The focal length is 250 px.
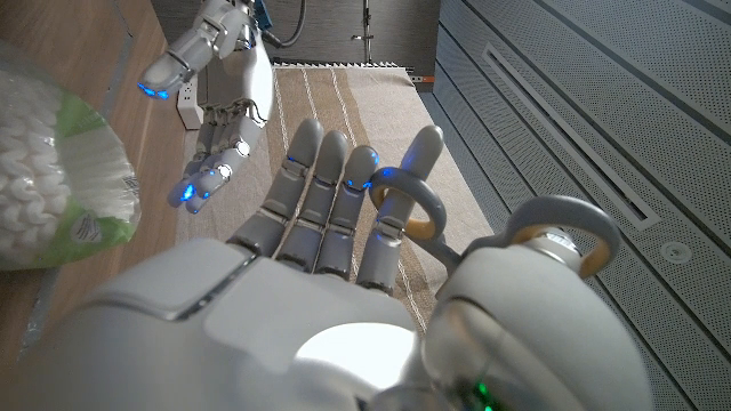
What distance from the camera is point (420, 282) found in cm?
62.6

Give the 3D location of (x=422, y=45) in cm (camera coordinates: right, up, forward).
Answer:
(38.3, 116.0, 188.3)

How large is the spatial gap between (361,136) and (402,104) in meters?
0.251

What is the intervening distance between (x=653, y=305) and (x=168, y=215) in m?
1.635

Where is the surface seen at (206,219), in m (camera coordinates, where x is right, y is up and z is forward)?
(-0.406, -0.013, 0.628)

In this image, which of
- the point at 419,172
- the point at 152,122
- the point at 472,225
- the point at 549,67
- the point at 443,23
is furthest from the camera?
the point at 443,23

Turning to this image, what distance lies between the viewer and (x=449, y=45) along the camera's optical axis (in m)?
1.836

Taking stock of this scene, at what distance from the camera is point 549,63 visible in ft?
4.005

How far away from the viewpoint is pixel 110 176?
0.284 metres

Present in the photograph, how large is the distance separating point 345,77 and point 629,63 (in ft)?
3.527

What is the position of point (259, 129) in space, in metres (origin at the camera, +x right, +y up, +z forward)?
(-0.117, 0.083, 0.269)

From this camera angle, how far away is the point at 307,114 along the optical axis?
2.861 feet

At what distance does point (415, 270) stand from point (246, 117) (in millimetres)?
500

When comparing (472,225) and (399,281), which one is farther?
(472,225)

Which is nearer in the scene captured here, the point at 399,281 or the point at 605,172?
the point at 399,281

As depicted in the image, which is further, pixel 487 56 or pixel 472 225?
pixel 487 56

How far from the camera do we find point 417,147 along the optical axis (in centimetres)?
11.5

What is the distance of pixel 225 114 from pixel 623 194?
1.398m

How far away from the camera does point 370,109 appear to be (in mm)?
946

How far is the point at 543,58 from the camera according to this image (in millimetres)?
1251

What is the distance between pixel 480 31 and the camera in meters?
1.577

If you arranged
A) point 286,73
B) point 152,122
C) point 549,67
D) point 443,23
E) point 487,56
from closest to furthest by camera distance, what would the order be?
point 152,122 < point 286,73 < point 549,67 < point 487,56 < point 443,23

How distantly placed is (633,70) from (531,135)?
43.9 centimetres
